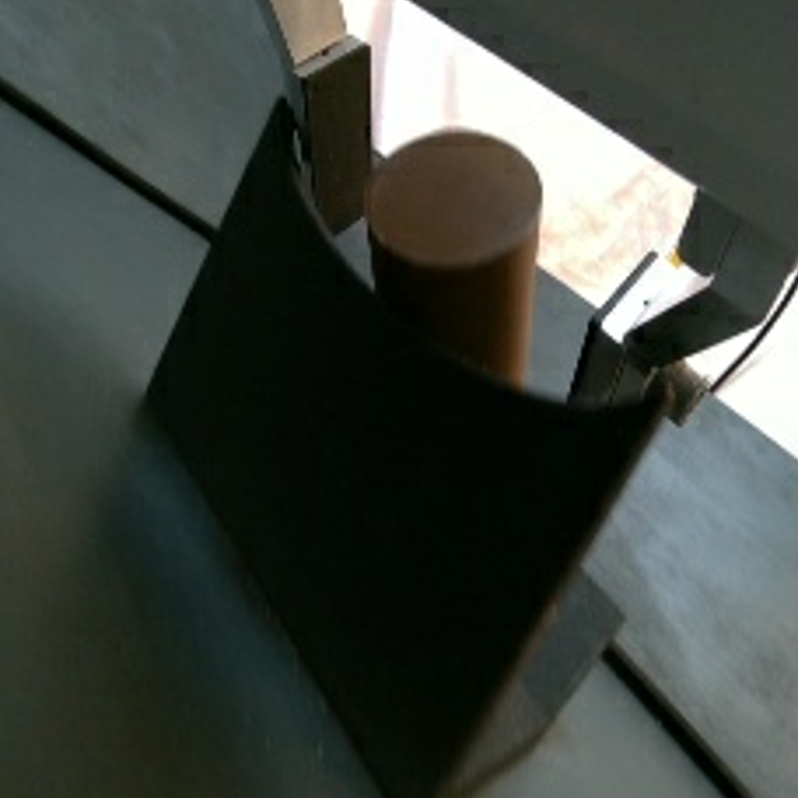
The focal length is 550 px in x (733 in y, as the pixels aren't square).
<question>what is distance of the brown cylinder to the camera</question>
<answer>about 12.0 cm</answer>
